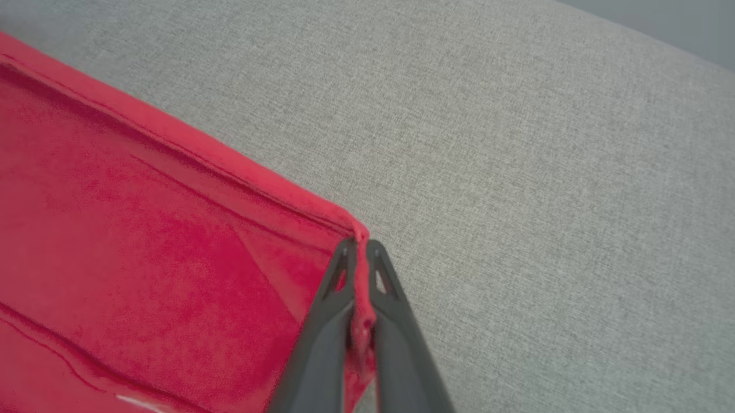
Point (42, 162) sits 17.7 cm from the camera.
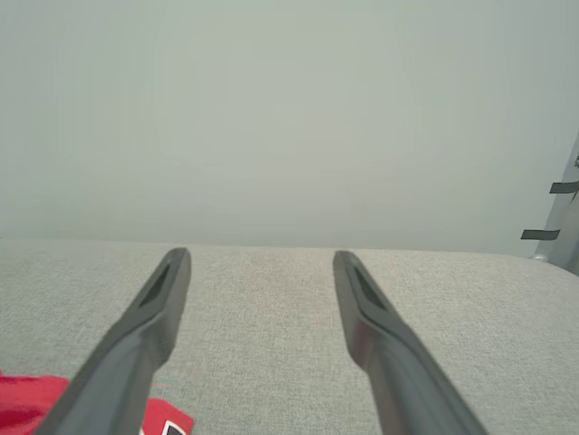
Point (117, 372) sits 6.6 cm from the camera.
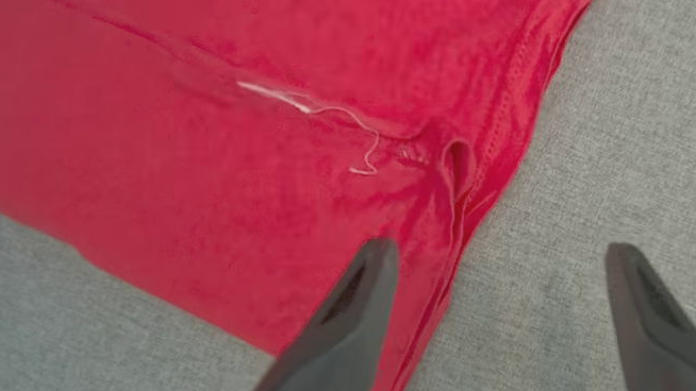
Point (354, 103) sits 18.8 cm from the camera.
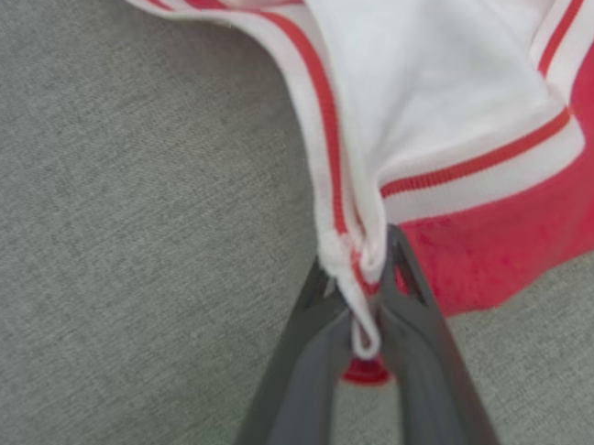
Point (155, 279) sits 14.4 cm from the camera.
